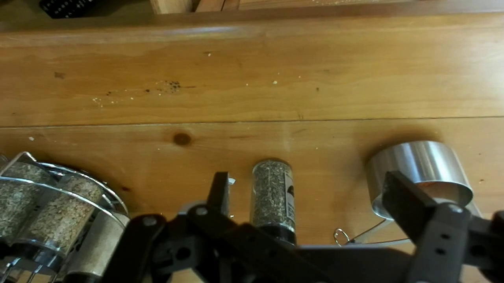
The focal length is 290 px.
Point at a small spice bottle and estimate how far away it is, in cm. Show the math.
Pixel: (272, 208)
Edges: (251, 202), (294, 201)
Span in the image = sqrt((294 - 251)^2 + (202 - 201)^2) = 43 px
Actual span ≈ 4.0 cm
Depth = focal length * actual span / span in the image = 290 * 4.0 / 43 = 27.0 cm
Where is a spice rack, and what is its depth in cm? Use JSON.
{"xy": [55, 199], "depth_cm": 27.9}
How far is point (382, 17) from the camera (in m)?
0.198
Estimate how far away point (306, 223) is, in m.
0.386
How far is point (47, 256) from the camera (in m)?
0.255
